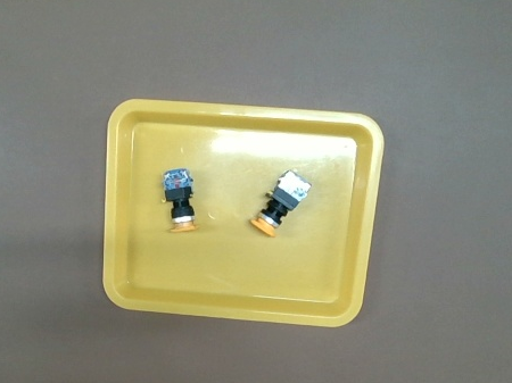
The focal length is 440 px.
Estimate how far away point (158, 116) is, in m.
0.548
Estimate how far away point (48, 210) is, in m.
0.589
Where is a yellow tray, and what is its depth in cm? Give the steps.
Pixel: (302, 276)
Edge pixels: (106, 202), (373, 222)
Size in pixels = √((373 − 106)² + (222 − 202)²) = 268 px
True size ≈ 33.2 cm
Distance = focal length × true size ÷ size in pixels = 440 × 33.2 ÷ 268 = 54.5 cm
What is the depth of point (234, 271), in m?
0.588
